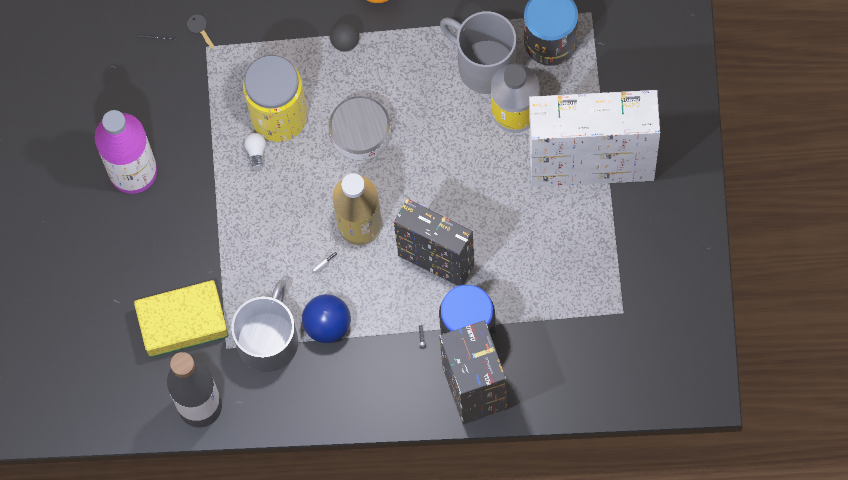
Prompt: How far away from the viewer does the mug at (x=265, y=331) sit (feet)? Number only.
Response: 13.9

Prompt: Camera-to-bottle at (x=193, y=391) range (feet)? Number only.
Response: 13.3

Prompt: What's the depth to the box at (x=593, y=138) (feet)? Number only.
Response: 13.5

Prompt: Give me the direct distance from the mug at (x=265, y=331) to the box at (x=593, y=138). (Unit: feet) Number only.
Response: 1.7

Prompt: Find the distance between the bottle at (x=193, y=391) and the surface at (x=459, y=447). (Unit: feet) Number only.
Response: 2.7

Prompt: Find the distance between the surface at (x=289, y=130) and the surface at (x=273, y=369). (Unit: feet) Number only.
Response: 1.1

Prompt: what depth is the surface at (x=289, y=130) at
(Unit: feet) Number only.
Response: 14.1

